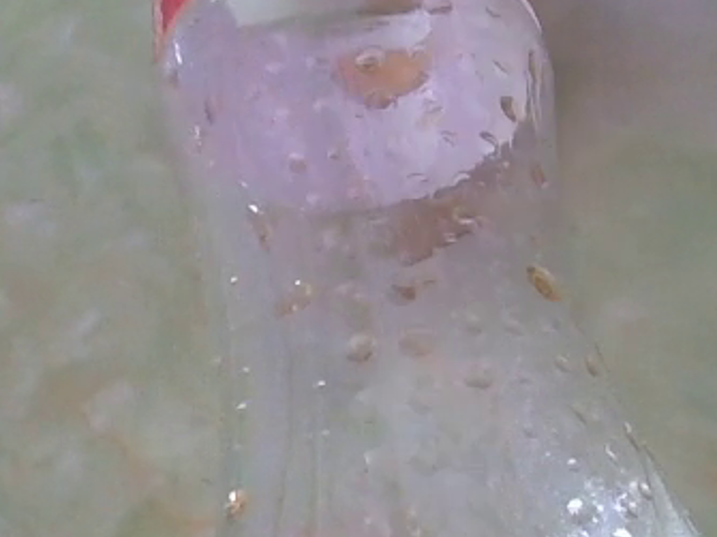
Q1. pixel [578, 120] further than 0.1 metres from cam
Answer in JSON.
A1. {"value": true}

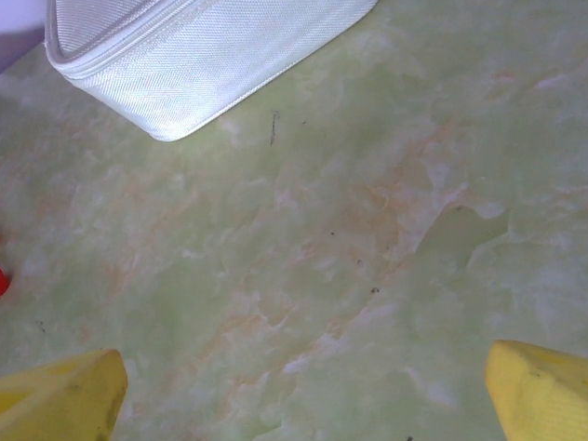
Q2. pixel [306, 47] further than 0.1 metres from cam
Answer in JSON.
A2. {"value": true}

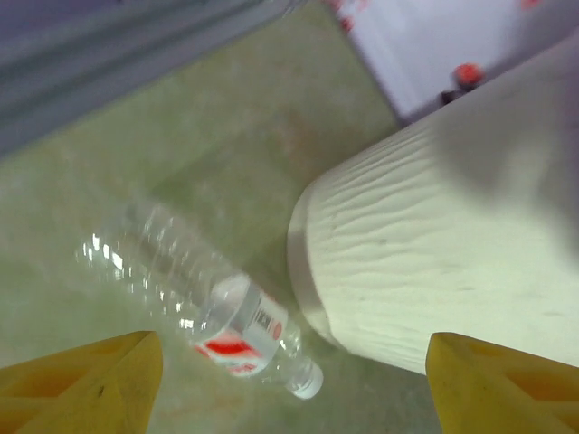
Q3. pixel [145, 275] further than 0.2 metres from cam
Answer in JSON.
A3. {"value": true}

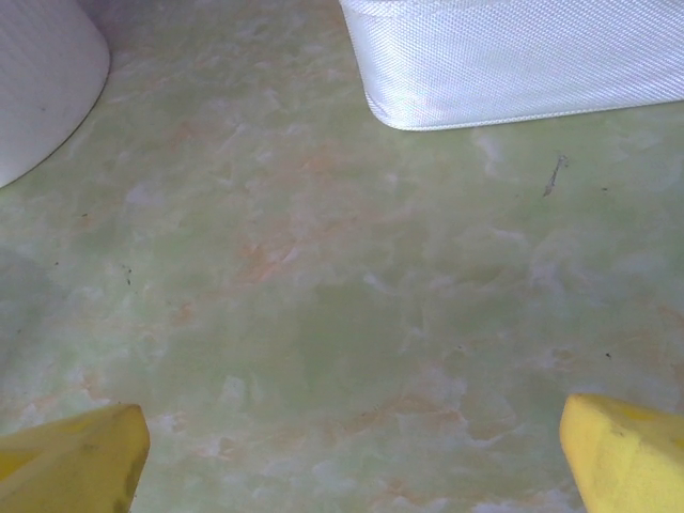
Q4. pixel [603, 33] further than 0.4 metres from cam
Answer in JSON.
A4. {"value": false}

